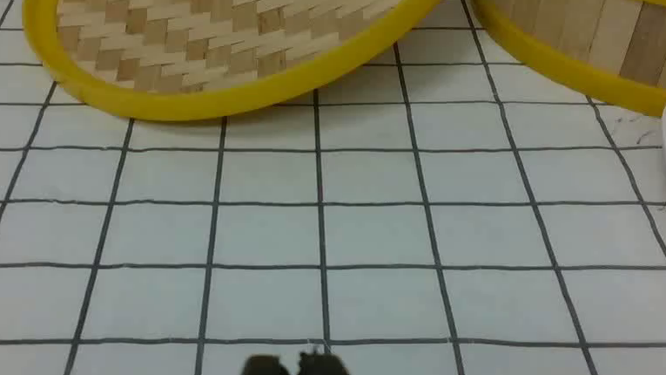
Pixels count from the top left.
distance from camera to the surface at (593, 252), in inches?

13.3 inches.

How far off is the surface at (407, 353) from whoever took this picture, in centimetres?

29.1 centimetres.

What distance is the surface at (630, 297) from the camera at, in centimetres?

31.8 centimetres.

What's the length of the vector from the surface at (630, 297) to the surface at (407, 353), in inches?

3.7 inches.

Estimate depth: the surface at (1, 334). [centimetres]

28.8 centimetres.

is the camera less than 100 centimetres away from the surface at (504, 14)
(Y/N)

Y.

